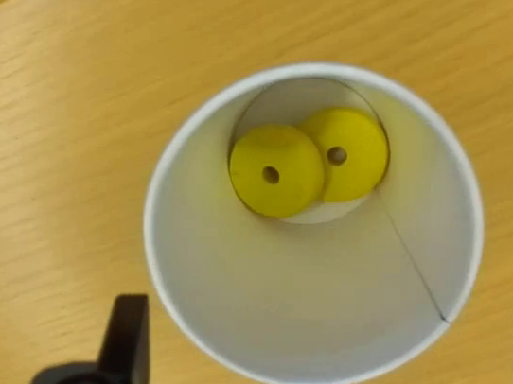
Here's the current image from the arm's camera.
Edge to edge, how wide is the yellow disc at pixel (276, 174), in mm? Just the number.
36
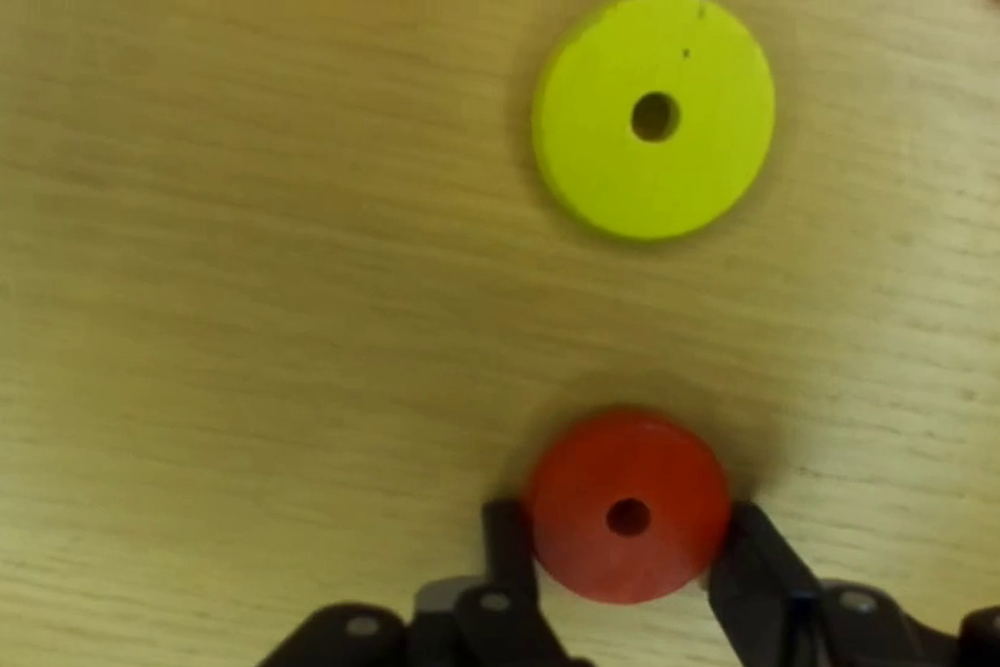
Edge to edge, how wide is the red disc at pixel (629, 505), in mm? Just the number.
35
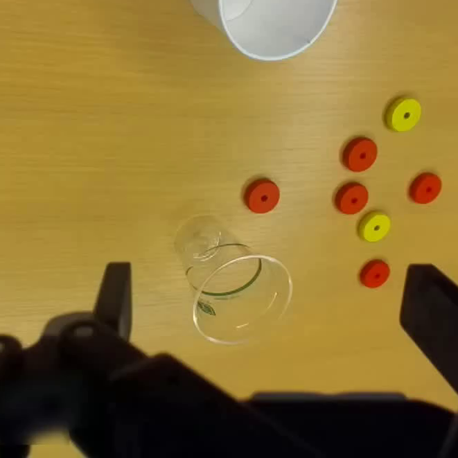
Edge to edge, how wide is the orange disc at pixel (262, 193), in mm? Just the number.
37
